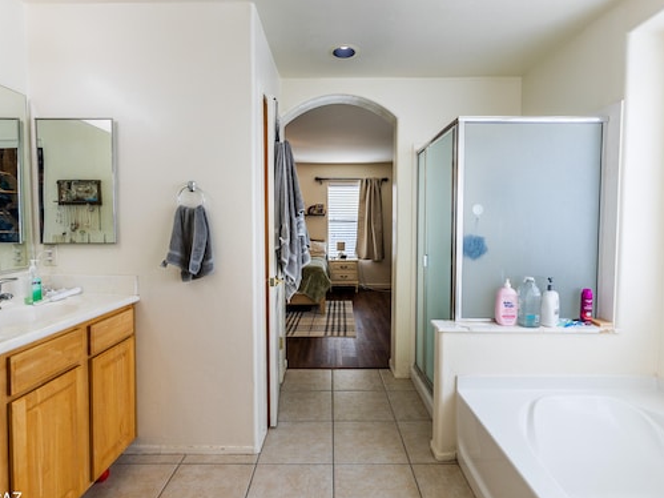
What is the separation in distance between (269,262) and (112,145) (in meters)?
1.05

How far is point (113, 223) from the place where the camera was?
195cm

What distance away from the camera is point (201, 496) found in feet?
5.71

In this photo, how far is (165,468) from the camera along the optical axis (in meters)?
1.93

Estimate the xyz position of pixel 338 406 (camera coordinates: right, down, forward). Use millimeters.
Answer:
(46, 1098, 2565)

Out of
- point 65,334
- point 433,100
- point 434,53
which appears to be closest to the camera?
point 65,334

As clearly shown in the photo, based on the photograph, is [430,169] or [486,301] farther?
[430,169]

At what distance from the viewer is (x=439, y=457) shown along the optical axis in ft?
6.56

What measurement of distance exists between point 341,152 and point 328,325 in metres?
3.05

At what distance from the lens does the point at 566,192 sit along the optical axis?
202 centimetres

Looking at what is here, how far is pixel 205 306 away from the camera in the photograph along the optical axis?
1993 millimetres

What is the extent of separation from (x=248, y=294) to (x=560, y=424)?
1668 millimetres

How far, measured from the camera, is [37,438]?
4.35ft

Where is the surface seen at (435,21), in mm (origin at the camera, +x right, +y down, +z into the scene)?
(596, -1305, 2055)

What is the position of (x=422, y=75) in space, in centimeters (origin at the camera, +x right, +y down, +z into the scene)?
(71, -136, 282)

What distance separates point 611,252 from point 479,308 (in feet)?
2.46

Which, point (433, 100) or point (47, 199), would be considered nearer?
point (47, 199)

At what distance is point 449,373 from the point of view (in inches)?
76.9

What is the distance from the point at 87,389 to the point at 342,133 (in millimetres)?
4119

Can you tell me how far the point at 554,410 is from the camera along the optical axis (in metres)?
1.77

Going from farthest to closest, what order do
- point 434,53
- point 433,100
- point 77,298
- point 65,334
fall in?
point 433,100 > point 434,53 > point 77,298 > point 65,334

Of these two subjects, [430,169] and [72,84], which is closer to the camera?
[72,84]

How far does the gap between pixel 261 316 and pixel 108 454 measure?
3.11ft
